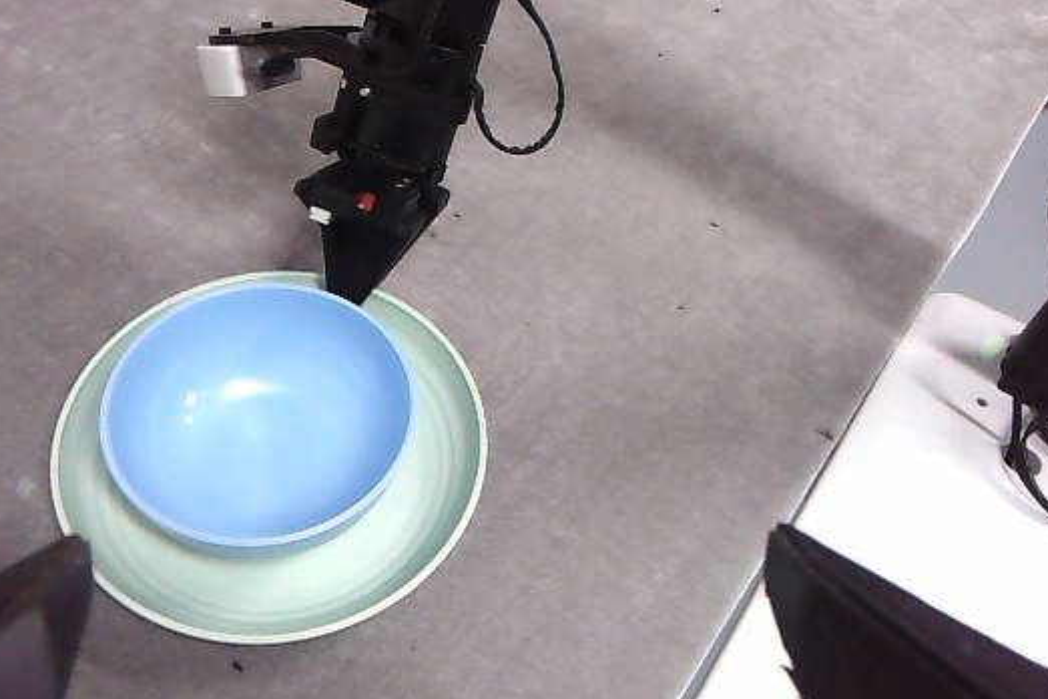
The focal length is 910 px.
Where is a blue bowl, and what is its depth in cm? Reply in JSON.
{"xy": [259, 406], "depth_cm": 44.6}
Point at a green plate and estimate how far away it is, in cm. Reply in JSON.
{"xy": [290, 595], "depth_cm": 38.3}
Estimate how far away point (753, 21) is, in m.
0.745
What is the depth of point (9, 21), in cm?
66.2
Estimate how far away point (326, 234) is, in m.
0.458
